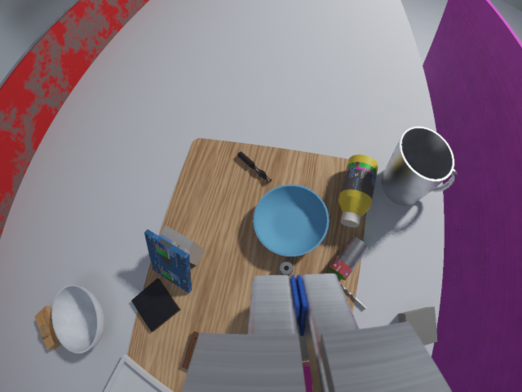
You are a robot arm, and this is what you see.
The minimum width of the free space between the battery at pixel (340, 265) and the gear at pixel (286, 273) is 0.054 m.
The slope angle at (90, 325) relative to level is 0 deg.
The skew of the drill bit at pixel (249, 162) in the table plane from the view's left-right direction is 46 deg.
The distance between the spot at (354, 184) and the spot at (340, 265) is 0.126 m.
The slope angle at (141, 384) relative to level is 0 deg.
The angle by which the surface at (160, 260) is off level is 58 deg.
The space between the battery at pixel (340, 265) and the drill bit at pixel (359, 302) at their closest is 0.007 m.
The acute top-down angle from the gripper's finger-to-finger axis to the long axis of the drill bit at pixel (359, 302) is 47 deg.
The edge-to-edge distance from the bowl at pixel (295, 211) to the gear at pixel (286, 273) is 0.010 m.
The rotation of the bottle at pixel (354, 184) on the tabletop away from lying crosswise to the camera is 70 deg.
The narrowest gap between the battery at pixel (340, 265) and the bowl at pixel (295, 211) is 0.034 m.
